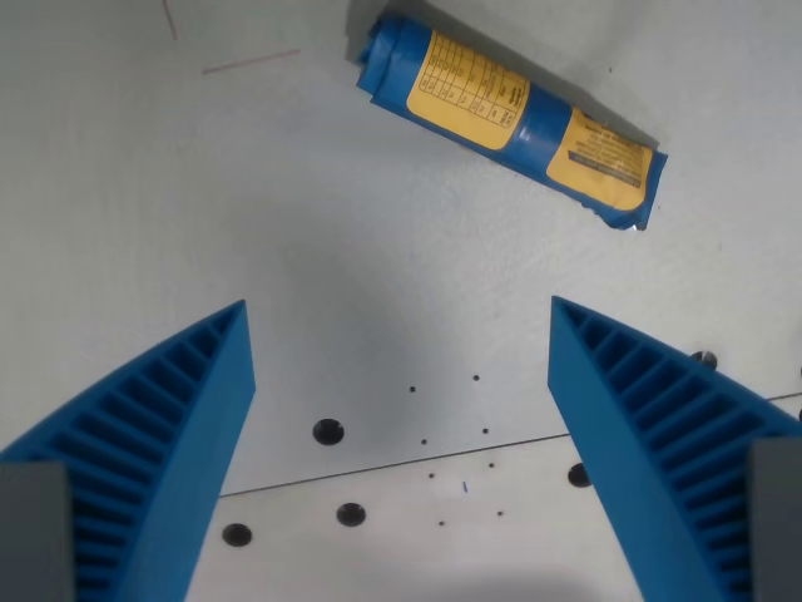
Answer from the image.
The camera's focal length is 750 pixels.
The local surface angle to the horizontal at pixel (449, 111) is 18 degrees.
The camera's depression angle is 66 degrees.
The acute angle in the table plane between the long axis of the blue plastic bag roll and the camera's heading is 62 degrees.
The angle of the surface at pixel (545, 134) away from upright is 85 degrees.
